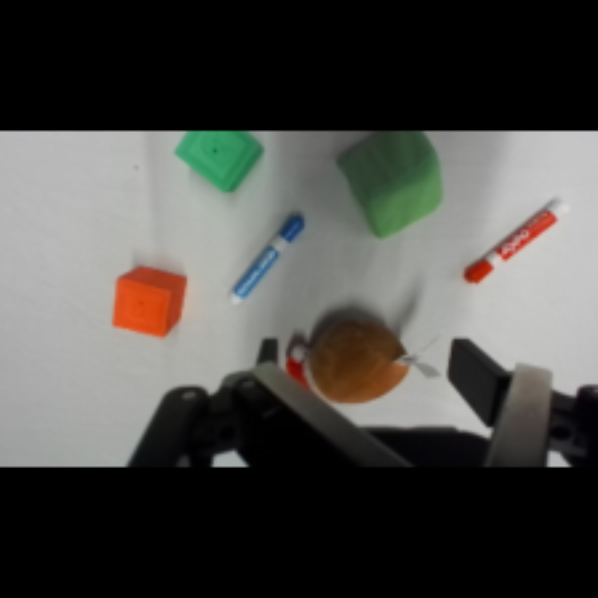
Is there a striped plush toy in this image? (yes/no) no
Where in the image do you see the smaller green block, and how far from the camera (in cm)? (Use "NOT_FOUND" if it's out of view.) (220, 158), 30 cm
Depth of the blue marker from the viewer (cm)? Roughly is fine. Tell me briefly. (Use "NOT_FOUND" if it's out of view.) Somewhere near 35 cm.
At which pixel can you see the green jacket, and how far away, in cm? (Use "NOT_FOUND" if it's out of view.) NOT_FOUND
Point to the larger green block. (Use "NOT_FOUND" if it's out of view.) (388, 182)
